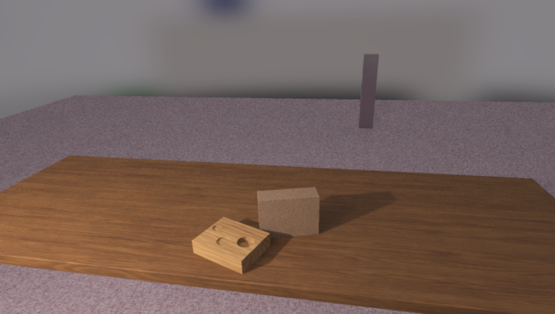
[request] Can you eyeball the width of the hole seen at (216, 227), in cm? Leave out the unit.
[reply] 2.2
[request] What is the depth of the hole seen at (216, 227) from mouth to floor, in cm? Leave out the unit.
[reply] 0.4
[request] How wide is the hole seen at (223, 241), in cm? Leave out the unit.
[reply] 3.1
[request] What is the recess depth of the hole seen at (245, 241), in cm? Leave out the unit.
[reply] 1.5
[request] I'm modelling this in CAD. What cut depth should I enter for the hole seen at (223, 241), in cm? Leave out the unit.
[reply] 0.4
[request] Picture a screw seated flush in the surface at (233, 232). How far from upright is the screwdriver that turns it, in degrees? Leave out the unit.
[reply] 0
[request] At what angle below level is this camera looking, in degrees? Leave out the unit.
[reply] 23
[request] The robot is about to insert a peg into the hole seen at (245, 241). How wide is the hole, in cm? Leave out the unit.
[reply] 3.9
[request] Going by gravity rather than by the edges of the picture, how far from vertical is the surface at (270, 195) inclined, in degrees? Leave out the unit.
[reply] 90
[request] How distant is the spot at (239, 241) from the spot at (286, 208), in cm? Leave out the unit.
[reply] 12.8
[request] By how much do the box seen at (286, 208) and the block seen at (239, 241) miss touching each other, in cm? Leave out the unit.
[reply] 0.7
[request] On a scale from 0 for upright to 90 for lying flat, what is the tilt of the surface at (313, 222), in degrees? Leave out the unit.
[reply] 0
